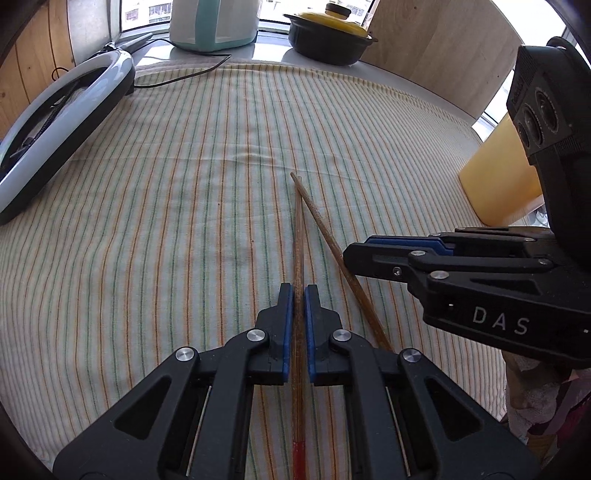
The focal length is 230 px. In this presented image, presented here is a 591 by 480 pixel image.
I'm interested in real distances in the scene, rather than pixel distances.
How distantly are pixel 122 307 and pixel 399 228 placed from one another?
0.203 meters

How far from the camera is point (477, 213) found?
223mm

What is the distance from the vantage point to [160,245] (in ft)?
0.390

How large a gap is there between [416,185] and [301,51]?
0.329m

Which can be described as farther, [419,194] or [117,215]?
[419,194]

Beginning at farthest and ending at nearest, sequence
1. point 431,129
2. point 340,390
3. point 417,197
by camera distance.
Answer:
point 431,129
point 417,197
point 340,390

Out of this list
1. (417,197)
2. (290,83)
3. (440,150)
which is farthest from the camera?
(440,150)

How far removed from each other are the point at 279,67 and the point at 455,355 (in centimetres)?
38.3

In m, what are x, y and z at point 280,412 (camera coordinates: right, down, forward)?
(-0.008, 0.096, 0.094)

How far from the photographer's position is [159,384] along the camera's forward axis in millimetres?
50

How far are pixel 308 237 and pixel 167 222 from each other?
92mm

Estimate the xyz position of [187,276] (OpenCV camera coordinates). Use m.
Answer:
(-0.060, 0.024, 0.116)

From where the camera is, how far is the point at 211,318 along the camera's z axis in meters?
0.109

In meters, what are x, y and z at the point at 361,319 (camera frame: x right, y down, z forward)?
(0.040, 0.053, 0.130)

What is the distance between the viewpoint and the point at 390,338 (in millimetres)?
129

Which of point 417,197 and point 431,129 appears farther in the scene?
point 431,129

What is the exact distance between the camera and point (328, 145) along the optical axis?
0.198 meters

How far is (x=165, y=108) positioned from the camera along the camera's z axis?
0.566ft

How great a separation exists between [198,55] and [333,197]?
1.064 ft

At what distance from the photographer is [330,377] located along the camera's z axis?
6.6 cm

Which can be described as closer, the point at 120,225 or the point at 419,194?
the point at 120,225

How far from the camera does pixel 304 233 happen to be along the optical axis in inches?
5.87

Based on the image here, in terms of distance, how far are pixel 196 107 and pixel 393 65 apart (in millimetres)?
512
